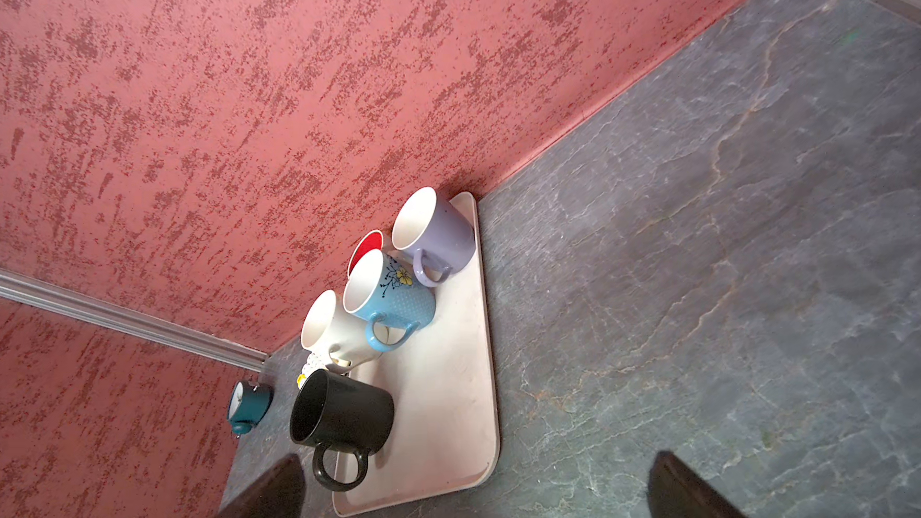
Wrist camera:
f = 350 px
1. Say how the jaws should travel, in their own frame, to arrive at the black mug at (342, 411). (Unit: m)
0.142 meters left, 0.224 meters down and 0.234 meters forward
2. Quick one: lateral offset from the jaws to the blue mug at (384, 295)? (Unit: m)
0.098 meters left
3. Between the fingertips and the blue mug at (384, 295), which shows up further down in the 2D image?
The fingertips
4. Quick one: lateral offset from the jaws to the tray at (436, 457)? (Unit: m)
0.033 meters left
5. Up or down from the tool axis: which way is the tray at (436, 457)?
Down
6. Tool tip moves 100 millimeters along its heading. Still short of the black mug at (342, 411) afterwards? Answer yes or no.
Yes
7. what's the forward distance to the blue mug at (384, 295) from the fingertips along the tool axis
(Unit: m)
Approximately 0.305 meters
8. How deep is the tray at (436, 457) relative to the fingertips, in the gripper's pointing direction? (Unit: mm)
Approximately 196 millimeters
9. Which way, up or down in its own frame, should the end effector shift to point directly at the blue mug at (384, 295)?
Down
